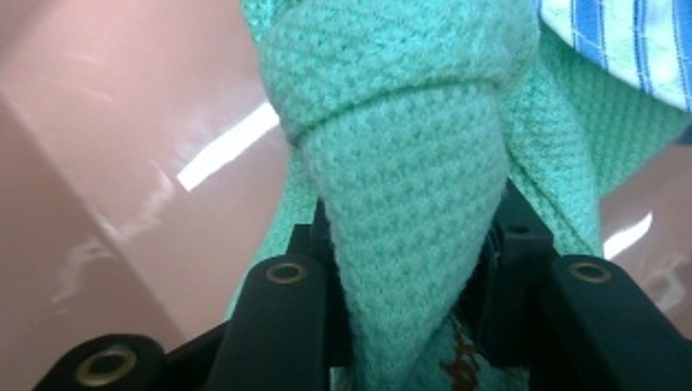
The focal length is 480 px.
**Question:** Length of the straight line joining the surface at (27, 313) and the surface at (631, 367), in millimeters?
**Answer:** ~171 mm

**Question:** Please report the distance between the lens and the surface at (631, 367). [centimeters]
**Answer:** ~5.4 cm

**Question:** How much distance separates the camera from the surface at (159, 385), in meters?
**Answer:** ~0.062 m

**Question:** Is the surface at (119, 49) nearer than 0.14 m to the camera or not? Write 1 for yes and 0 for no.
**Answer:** 0

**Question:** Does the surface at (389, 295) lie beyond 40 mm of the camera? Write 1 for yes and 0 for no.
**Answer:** 1

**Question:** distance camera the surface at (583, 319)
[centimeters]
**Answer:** ~6.3 cm

